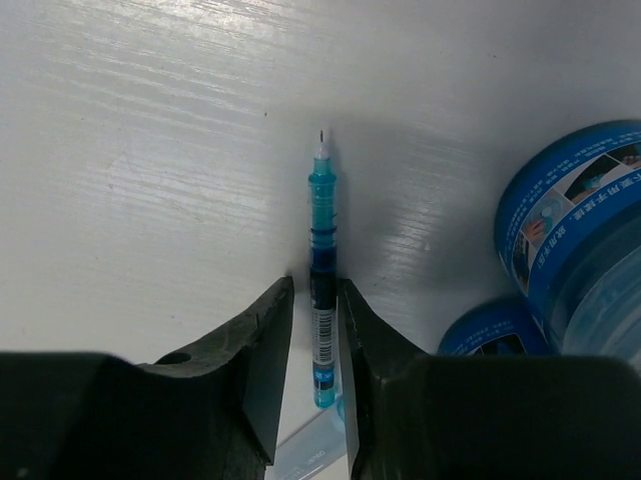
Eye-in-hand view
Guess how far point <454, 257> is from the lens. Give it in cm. About 14.1 cm
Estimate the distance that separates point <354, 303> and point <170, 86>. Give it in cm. About 8.3 cm
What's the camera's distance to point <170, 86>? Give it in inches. About 4.5 in
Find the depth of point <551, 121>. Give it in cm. About 11.5 cm
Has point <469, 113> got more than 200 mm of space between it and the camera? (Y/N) N
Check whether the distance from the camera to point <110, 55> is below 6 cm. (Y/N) N
